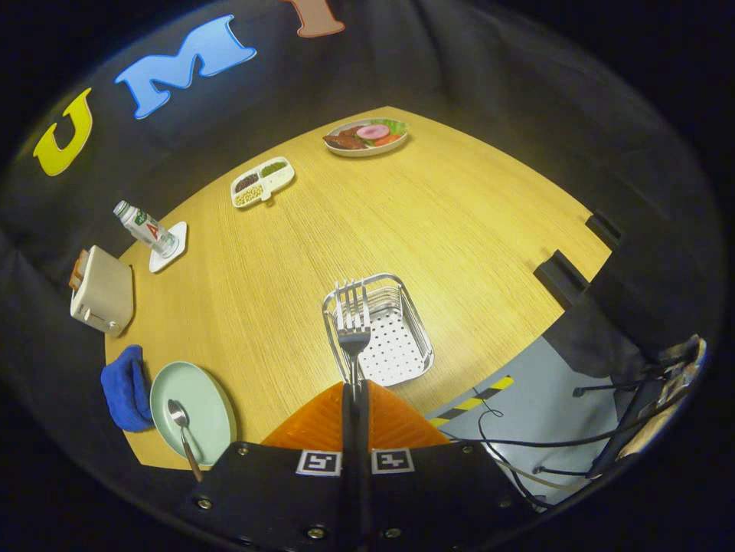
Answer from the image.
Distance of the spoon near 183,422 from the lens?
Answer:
The camera is 0.241 m from the spoon near 183,422.
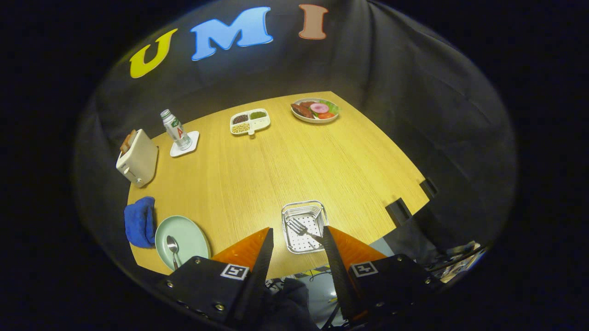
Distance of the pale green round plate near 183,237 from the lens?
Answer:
The camera is 0.266 m from the pale green round plate near 183,237.
